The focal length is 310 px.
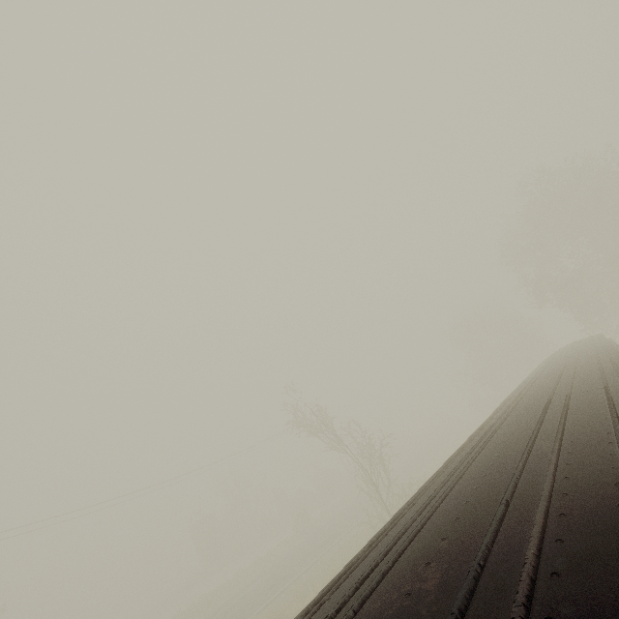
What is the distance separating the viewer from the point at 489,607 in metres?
1.61

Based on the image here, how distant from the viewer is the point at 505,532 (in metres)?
2.21

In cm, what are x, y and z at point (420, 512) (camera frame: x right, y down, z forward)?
(126, 230, 351)

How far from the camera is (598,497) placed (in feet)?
7.28

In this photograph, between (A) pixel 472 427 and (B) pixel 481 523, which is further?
(A) pixel 472 427

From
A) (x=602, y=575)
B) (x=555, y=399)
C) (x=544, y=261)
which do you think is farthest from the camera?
(x=544, y=261)

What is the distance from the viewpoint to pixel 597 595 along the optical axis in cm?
146

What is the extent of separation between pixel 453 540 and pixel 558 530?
73 cm

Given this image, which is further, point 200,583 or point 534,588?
point 200,583

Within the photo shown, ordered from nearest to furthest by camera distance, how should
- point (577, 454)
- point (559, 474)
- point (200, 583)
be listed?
point (559, 474)
point (577, 454)
point (200, 583)

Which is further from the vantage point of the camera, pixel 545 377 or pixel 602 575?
pixel 545 377

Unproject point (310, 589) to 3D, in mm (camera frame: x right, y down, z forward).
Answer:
(85, 16496, 18234)

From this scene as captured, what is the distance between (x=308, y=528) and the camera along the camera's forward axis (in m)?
32.5

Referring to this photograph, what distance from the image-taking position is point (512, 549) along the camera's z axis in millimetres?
1993

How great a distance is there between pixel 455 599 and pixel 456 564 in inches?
14.3

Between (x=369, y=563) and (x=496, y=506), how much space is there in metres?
1.33
